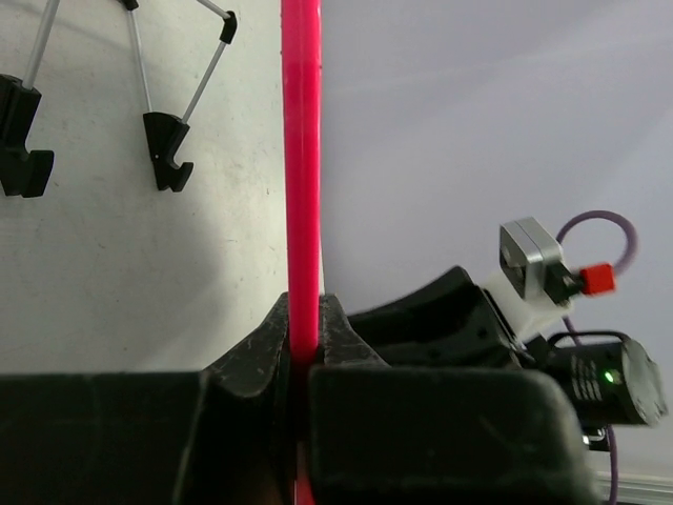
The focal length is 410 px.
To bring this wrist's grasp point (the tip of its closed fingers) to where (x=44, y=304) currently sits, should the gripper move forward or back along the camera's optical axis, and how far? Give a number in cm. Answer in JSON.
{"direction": "forward", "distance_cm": 12.5}

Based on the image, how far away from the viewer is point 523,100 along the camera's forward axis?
0.768 m

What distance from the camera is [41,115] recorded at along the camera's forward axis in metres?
0.280

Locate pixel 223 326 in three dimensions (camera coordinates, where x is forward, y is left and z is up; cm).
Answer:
(48.3, 12.3, -8.2)

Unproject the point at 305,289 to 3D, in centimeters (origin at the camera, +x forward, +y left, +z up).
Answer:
(8.9, 0.5, -0.7)

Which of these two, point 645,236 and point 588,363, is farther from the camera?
point 645,236

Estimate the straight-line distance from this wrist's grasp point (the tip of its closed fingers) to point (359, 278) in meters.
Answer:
0.734

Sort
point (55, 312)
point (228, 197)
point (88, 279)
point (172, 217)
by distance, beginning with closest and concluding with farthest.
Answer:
point (55, 312)
point (88, 279)
point (172, 217)
point (228, 197)

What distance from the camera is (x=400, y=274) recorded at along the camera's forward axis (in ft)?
2.804

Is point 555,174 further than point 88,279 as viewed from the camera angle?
Yes

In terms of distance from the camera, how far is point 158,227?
15.20 inches

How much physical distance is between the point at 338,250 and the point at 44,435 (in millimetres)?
857

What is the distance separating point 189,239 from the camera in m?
0.432

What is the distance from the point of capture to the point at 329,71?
86.6 cm

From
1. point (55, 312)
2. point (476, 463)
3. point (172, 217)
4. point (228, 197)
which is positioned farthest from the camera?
point (228, 197)

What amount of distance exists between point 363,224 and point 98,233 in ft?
1.988

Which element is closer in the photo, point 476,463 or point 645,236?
point 476,463

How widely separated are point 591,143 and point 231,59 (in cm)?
63.8

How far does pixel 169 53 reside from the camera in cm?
41.5

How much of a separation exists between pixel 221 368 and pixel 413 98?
83.7 centimetres

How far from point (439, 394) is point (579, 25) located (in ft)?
3.055

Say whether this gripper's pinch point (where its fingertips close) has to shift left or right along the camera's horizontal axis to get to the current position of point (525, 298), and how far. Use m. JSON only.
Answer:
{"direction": "right", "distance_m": 0.136}

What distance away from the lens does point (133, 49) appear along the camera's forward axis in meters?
0.366

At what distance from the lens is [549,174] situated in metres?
0.762

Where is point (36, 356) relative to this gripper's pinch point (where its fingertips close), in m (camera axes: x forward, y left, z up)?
(0.117, 0.186, -0.048)

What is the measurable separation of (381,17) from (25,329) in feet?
2.737

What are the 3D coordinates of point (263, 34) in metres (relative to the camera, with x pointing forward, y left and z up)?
(0.640, 0.102, 0.347)
